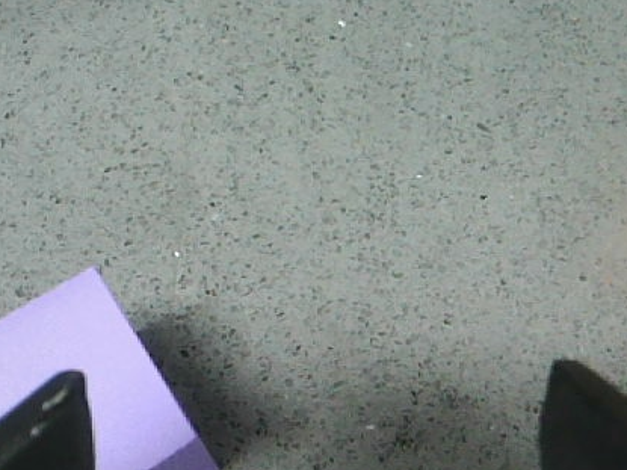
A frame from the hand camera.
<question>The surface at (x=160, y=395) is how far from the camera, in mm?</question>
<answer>203</answer>
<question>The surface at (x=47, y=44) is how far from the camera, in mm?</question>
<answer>328</answer>
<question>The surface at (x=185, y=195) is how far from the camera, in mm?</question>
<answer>296</answer>
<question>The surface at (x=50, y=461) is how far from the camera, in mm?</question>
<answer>98</answer>
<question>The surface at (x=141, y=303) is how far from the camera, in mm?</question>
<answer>276</answer>
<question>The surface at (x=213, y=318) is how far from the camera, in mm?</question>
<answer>274</answer>
